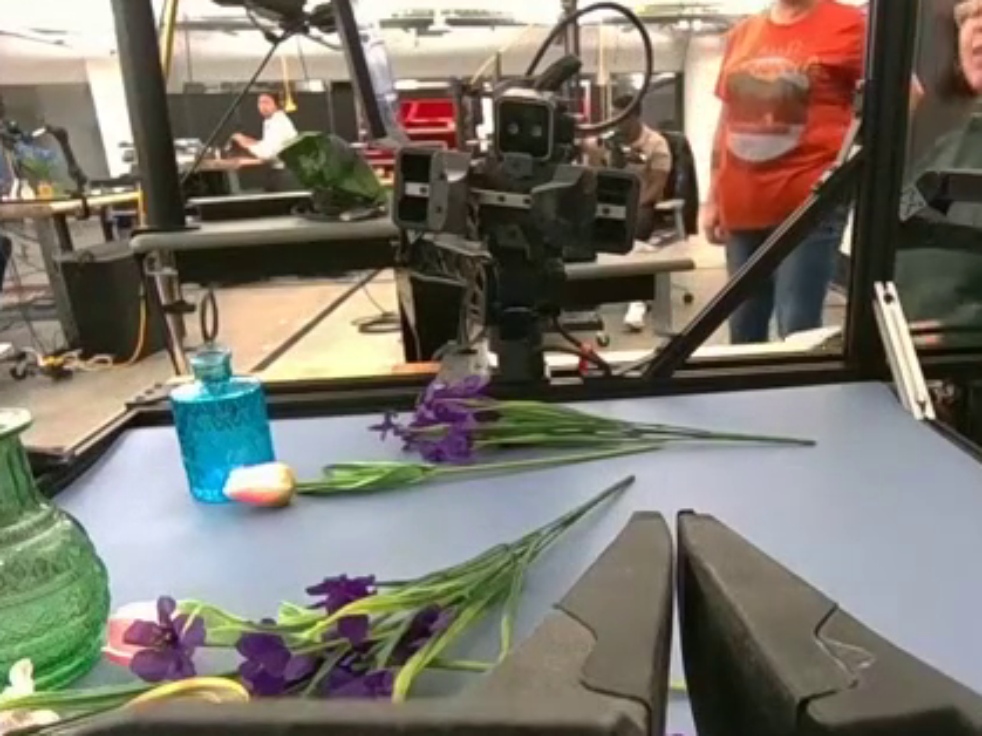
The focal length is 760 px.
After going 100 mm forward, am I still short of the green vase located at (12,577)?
Yep
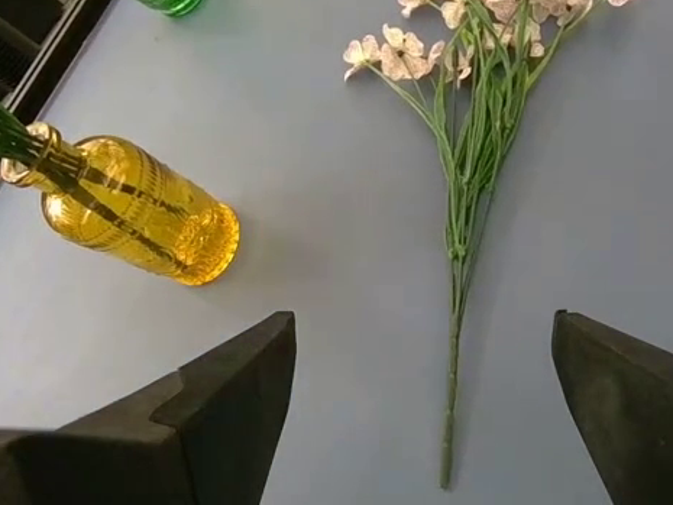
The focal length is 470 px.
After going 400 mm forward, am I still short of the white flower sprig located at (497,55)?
Nope
